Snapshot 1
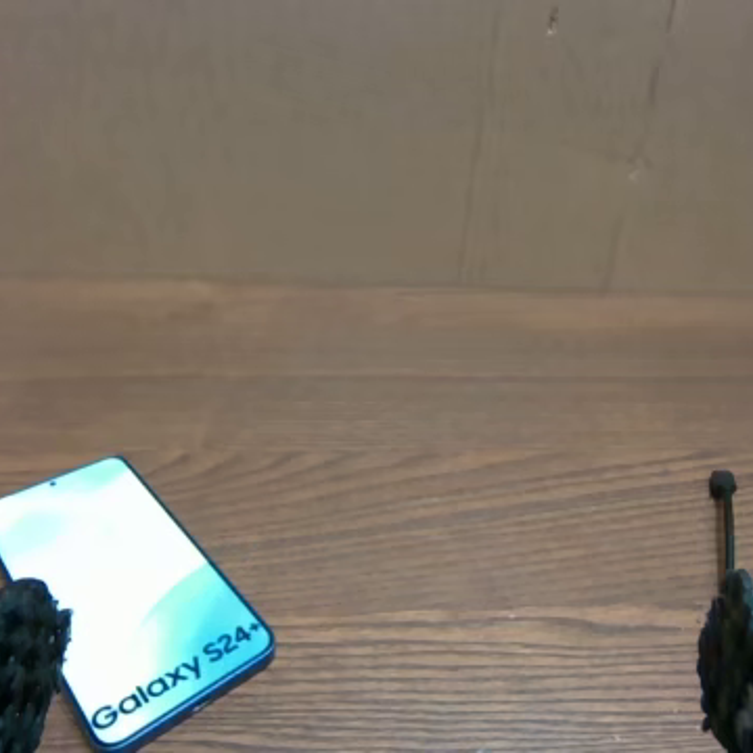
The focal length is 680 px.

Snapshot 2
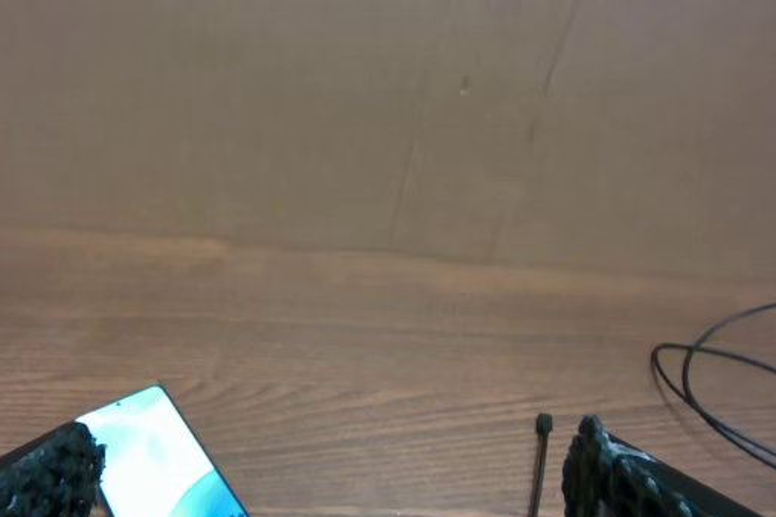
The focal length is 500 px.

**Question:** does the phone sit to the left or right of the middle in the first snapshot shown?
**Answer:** left

